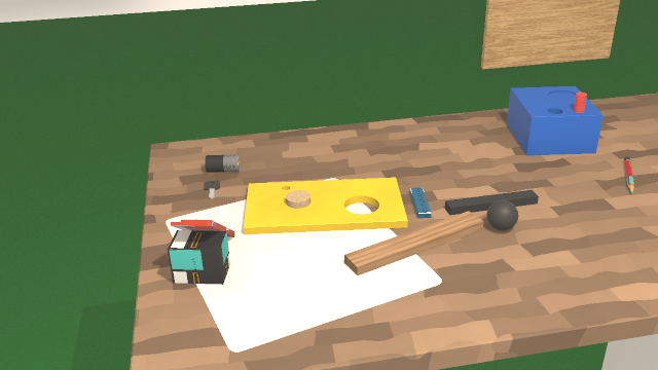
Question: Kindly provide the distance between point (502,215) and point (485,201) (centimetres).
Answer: Approximately 7 centimetres.

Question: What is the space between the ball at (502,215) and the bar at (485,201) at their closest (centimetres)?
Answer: Approximately 3 centimetres.

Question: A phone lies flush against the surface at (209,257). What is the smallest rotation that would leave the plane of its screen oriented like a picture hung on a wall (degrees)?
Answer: Approximately 0 deg.

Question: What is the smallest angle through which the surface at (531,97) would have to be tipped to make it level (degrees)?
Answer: Approximately 0 deg.

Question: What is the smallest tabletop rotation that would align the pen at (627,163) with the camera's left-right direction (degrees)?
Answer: Approximately 72 deg.

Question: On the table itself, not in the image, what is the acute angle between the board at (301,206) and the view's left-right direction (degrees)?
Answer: Approximately 3 deg.

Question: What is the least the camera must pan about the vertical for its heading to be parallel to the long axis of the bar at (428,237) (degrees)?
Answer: Approximately 61 deg.

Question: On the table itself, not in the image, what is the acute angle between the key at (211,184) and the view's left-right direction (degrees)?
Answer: Approximately 82 deg.

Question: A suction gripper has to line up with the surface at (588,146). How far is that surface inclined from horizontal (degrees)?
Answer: Approximately 90 deg.

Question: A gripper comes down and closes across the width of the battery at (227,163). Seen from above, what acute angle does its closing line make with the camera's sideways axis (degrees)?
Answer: Approximately 90 deg.

